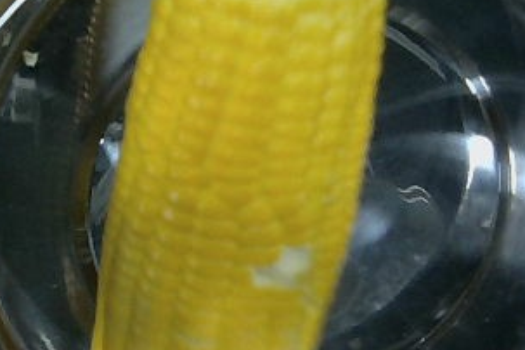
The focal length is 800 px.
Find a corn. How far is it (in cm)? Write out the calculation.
Location: (233, 205)
Edge pixels: (129, 97), (367, 140)
Apparent span = √((367 − 129)² + (140 − 97)²) = 242 px
True span ≈ 4.4 cm
Distance = focal length × true span / apparent span = 800 × 4.4 / 242 = 14.5 cm
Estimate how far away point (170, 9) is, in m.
0.138
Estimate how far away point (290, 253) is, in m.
0.152
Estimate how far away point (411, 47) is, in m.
0.243
